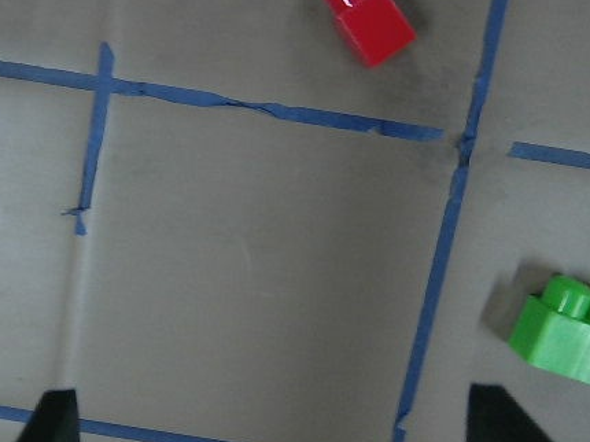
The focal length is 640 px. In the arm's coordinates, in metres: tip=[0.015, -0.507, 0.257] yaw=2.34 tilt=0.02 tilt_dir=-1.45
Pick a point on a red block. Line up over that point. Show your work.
Red block: at (371, 15)
Going straight down, the gripper lands at: (248, 218)
Error right in the picture ≈ 0.073 m
Error up in the picture ≈ 0.126 m
Picture right, in the arm's axes = (cos(yaw), sin(yaw)) = (cos(2.34), sin(2.34)) = (-0.696, 0.718)
Picture up, in the arm's axes = (-sin(yaw), cos(yaw)) = (-0.718, -0.696)
Move = error right × picture right + error up × picture up = 0.073 × (-0.696, 0.718) + 0.126 × (-0.718, -0.696) = (-0.141, -0.035) m
Goal = tip + move = (0.015, -0.507) + (-0.141, -0.035) = (-0.126, -0.542) m
Length of the move = √((-0.141)² + (-0.035)²) = 0.145 m
Already lined up (within 0.02 m)? 0.145 ≥ 0.02, so no
